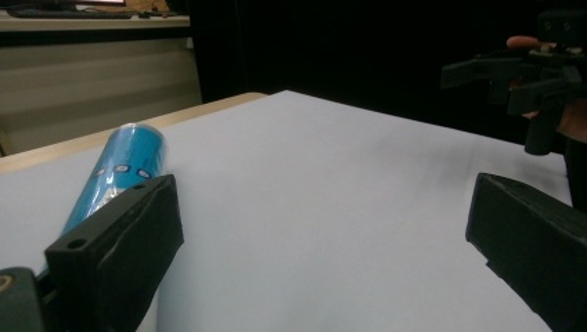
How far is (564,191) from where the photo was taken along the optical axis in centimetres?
35.5

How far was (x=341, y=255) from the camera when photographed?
23.8 centimetres

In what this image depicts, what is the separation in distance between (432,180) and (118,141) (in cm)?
33.9

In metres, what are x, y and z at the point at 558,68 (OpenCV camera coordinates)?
(0.249, -0.091, 0.278)

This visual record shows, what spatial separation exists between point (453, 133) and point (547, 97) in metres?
0.259

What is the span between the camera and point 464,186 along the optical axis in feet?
1.149

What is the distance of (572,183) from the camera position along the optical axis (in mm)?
373

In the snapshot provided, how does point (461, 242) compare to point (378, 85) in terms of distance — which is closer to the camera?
point (461, 242)

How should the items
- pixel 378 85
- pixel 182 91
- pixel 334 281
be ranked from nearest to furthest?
pixel 334 281 < pixel 378 85 < pixel 182 91

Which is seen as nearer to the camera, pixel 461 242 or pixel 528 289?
pixel 528 289

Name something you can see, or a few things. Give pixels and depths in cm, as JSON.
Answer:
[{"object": "tube", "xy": [121, 166], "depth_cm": 23.4}]

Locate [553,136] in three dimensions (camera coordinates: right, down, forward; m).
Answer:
(0.278, -0.031, 0.317)

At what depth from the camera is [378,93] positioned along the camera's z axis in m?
0.710

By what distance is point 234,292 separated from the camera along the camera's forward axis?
0.658ft

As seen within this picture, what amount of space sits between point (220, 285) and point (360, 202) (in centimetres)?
16.2

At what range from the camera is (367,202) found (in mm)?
306

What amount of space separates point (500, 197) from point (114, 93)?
5.112 ft

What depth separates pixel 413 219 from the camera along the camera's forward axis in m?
0.287
